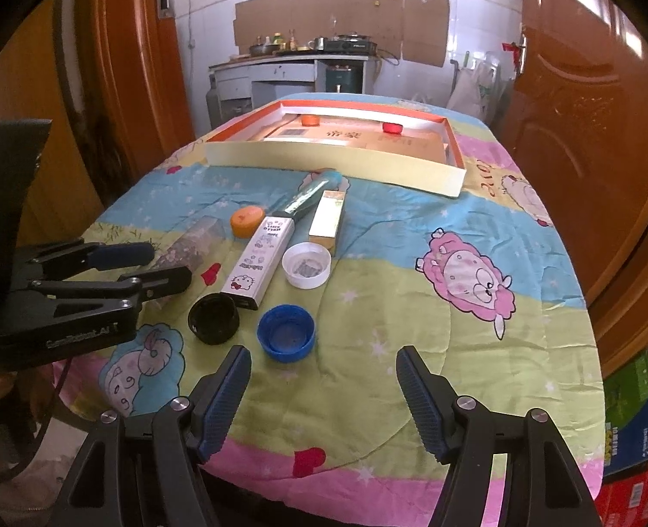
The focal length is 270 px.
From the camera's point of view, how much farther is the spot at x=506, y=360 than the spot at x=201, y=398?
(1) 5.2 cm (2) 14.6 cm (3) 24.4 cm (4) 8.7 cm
1
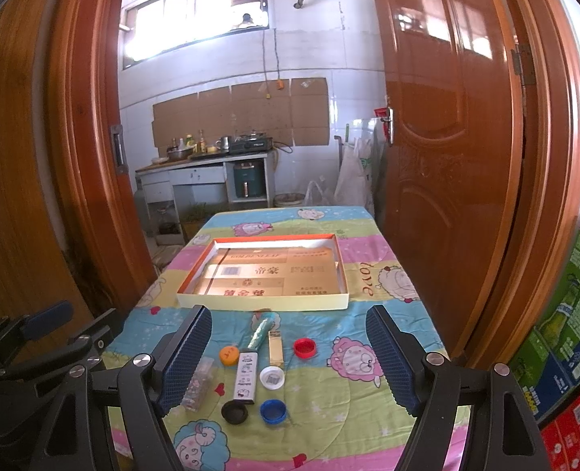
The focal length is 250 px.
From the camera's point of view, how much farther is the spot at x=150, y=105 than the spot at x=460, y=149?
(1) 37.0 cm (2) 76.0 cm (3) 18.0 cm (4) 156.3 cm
4
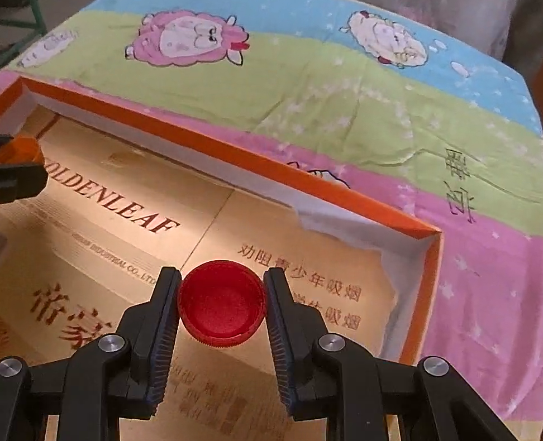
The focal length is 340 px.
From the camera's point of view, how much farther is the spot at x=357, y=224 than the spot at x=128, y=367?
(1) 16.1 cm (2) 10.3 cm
2
